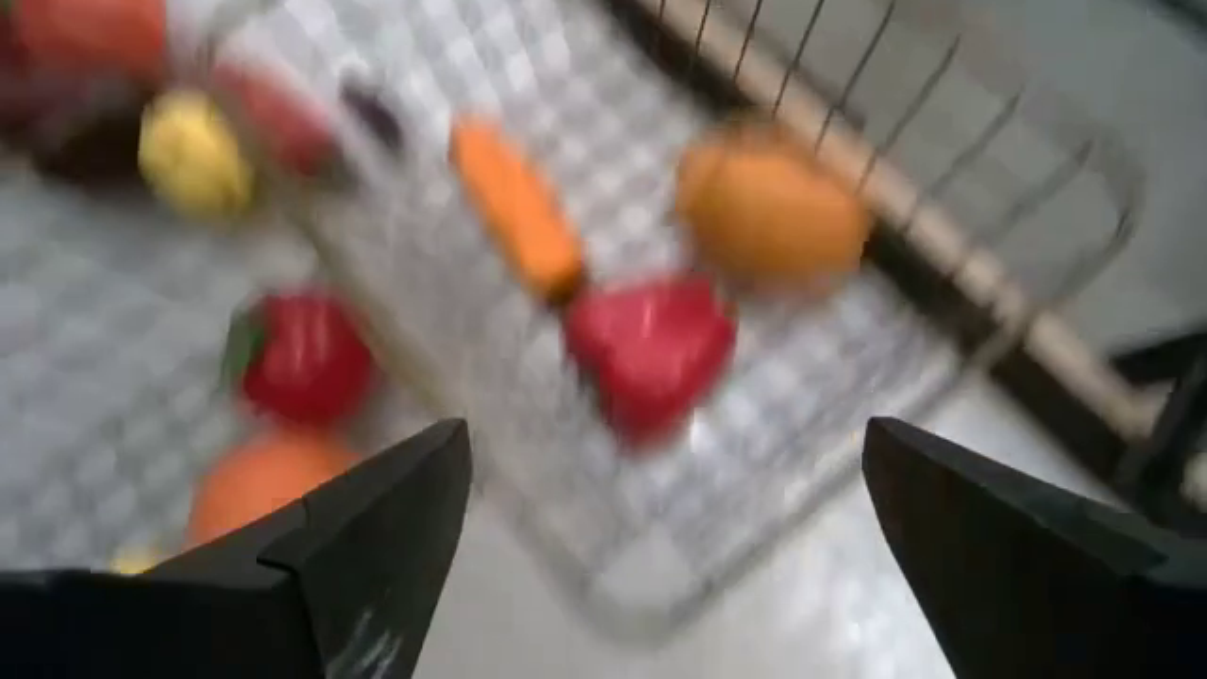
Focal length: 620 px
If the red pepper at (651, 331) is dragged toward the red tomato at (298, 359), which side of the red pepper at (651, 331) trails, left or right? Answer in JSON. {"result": "right"}
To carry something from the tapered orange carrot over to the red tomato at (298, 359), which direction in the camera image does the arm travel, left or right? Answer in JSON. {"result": "left"}
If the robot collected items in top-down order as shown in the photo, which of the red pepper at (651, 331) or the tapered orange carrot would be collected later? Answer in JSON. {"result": "the red pepper"}
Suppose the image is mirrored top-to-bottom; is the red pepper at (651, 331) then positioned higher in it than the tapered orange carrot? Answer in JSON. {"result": "yes"}
